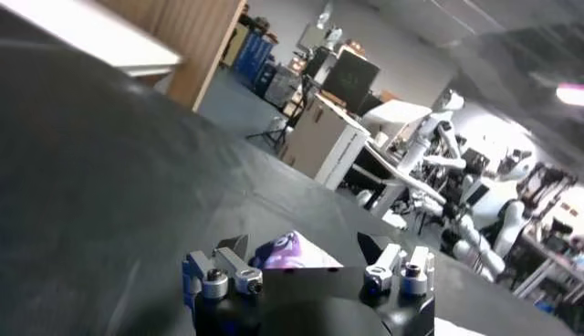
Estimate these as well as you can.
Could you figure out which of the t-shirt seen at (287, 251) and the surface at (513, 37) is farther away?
the surface at (513, 37)
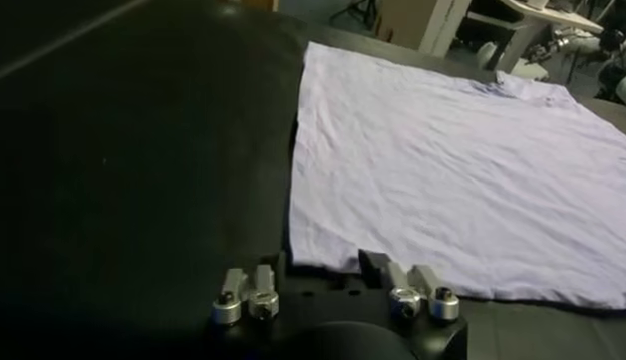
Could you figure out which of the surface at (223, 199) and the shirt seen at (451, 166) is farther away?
the shirt seen at (451, 166)
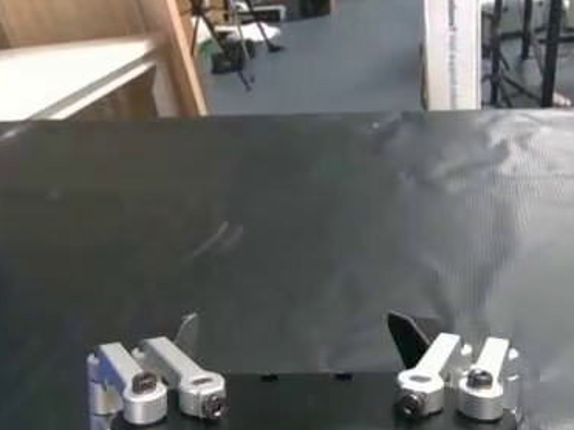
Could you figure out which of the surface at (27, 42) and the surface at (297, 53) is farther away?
the surface at (297, 53)
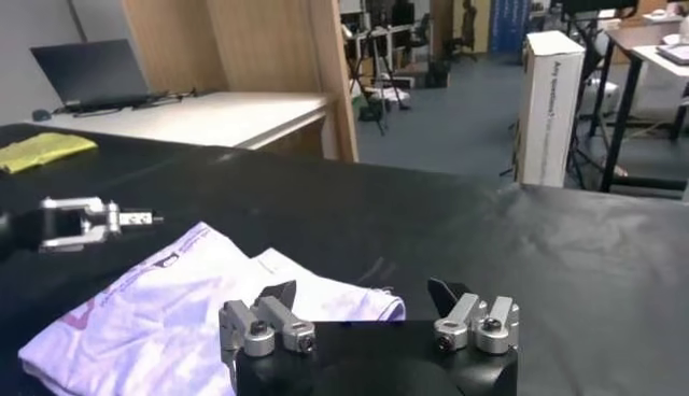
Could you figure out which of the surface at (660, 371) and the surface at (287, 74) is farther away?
the surface at (287, 74)
